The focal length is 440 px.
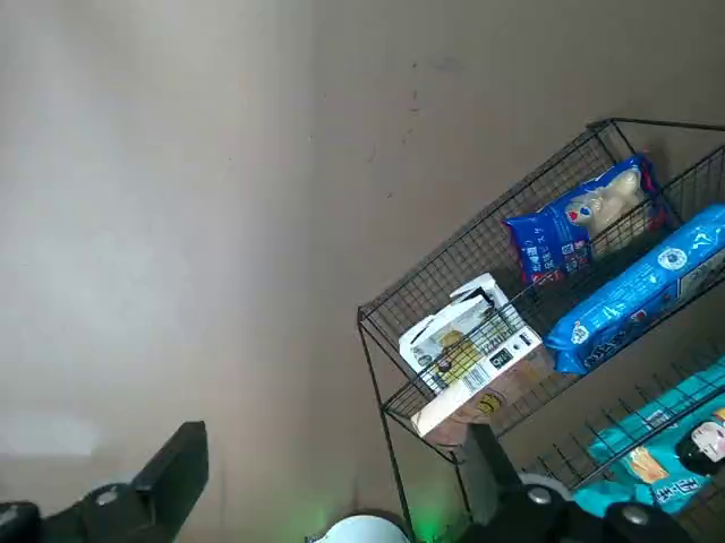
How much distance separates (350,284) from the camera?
0.623 m

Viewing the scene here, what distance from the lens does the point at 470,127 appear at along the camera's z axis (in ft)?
1.893

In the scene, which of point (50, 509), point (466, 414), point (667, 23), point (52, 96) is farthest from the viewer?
point (50, 509)

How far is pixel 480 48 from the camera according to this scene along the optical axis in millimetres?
558

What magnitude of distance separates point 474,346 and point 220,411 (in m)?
0.392

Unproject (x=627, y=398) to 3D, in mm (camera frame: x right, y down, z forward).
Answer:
(388, 185, 641)

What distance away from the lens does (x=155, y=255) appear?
2.046ft

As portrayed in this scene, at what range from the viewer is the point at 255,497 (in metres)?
0.695

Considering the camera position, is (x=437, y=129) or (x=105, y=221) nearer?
(x=437, y=129)

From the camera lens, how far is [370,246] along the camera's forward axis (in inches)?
24.08

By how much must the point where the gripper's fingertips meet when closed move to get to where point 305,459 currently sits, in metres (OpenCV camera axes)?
(-0.083, 0.235, 0.523)

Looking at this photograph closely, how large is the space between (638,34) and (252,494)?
2.792 ft

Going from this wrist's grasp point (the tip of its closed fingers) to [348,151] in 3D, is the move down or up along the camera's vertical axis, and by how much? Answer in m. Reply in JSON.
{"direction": "up", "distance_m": 0.219}

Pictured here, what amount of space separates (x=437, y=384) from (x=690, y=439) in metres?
0.373

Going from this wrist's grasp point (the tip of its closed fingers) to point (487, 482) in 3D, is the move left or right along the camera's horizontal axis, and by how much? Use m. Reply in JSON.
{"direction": "right", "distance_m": 0.040}

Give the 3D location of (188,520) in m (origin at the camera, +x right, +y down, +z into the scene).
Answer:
(-0.285, 0.403, 0.708)

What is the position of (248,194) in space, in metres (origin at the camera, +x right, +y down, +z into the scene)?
(-0.159, -0.110, 0.603)

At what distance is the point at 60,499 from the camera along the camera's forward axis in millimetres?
707

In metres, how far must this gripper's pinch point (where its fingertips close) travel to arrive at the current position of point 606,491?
0.196

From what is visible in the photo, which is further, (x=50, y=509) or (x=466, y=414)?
(x=50, y=509)

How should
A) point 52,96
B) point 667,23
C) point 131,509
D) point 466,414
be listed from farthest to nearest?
point 52,96 > point 667,23 > point 466,414 > point 131,509

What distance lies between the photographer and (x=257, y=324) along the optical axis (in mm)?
638

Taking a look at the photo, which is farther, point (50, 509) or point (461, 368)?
point (50, 509)

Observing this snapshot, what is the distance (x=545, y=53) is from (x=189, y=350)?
63.7cm

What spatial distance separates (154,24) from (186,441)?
0.618 meters

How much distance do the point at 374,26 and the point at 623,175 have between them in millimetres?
366

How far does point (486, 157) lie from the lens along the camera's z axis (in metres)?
0.584
